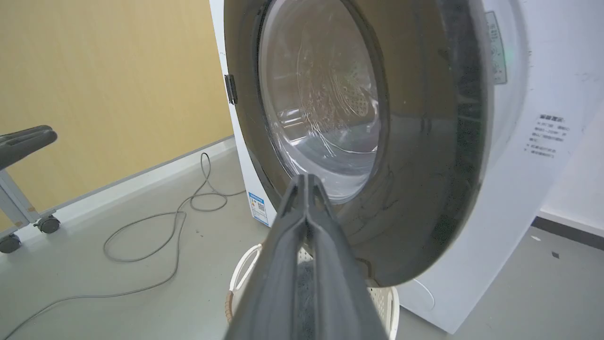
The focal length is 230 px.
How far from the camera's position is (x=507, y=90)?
25.8 centimetres

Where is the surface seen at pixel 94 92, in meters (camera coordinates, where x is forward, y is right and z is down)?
(0.782, -0.734, -0.270)

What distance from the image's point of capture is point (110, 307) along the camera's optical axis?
0.565 m

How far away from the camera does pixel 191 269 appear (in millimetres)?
664

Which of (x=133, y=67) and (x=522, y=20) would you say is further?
(x=133, y=67)

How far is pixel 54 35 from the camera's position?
0.660m

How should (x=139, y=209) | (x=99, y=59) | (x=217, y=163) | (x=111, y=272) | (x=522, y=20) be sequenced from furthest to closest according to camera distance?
1. (x=217, y=163)
2. (x=139, y=209)
3. (x=99, y=59)
4. (x=111, y=272)
5. (x=522, y=20)

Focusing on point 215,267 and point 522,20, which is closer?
point 522,20

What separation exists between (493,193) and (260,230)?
64.5 cm

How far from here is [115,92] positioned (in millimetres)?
831

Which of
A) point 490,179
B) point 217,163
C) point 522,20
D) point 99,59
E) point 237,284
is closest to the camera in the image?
point 522,20

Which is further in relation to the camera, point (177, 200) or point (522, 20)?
point (177, 200)

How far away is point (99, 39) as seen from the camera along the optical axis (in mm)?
748

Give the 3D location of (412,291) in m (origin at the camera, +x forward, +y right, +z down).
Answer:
(0.479, 0.232, 0.259)

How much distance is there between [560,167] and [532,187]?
3.7 centimetres

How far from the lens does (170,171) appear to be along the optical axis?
108.3 centimetres

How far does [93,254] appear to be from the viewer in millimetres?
714

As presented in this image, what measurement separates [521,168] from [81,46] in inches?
45.80

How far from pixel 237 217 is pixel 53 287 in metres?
0.551

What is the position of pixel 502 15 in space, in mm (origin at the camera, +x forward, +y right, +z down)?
(233, 214, -163)

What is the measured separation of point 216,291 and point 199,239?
0.212m

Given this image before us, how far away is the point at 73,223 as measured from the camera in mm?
837

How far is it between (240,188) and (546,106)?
932mm
